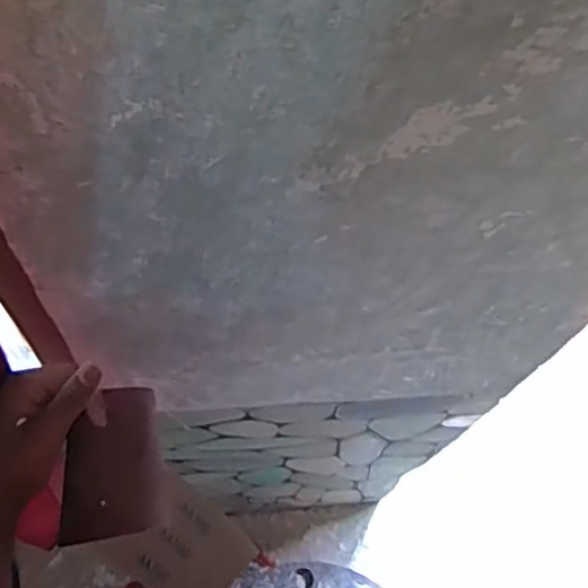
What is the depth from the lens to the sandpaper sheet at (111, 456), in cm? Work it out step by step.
Edges: (109, 389), (108, 539)
True size parallel to the image plane ~ 11.0 cm
Size in pixels = sqrt((109 - 108)**2 + (539 - 389)**2) = 150 px
Focal length ~ 670 px
Depth = focal length * true size / size in pixels = 670 * 11.0 / 150 = 49.1 cm
